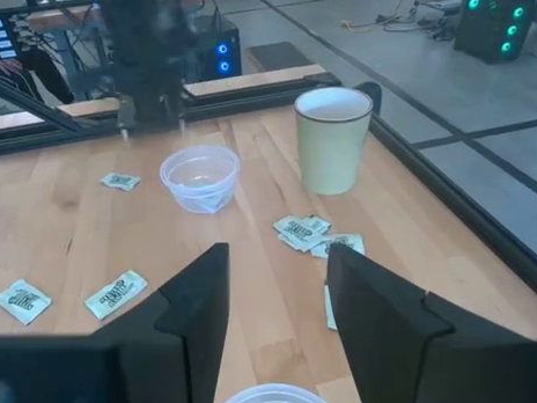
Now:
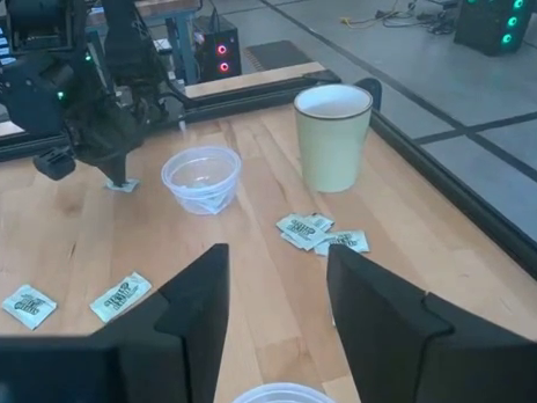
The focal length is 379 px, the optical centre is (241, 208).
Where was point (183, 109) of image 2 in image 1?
[183, 107]
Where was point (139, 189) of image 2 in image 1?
[138, 186]
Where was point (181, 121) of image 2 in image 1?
[180, 119]
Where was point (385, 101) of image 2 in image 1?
[385, 105]
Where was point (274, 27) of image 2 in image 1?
[276, 28]
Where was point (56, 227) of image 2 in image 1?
[52, 222]
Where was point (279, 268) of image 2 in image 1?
[275, 269]
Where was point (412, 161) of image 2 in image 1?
[410, 166]
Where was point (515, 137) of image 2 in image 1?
[512, 144]
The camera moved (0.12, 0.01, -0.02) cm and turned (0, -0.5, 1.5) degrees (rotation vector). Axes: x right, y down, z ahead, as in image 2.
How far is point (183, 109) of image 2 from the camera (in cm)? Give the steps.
In image 1: (183, 107)
Lens distortion: small
With the camera's turn undone = (183, 107) rotated by (0, 0.5, -1.5) degrees = (184, 109)
Shift in x = 184 - 183 = 1 px, too small to triangulate
Depth by eye ~ 72.2 cm
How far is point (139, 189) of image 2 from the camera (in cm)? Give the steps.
In image 1: (138, 186)
Lens distortion: small
With the camera's turn undone = (138, 186) rotated by (0, 0.5, -1.5) degrees = (141, 189)
Shift in x = 141 - 139 = 2 px, too small to triangulate
Depth by eye ~ 57.0 cm
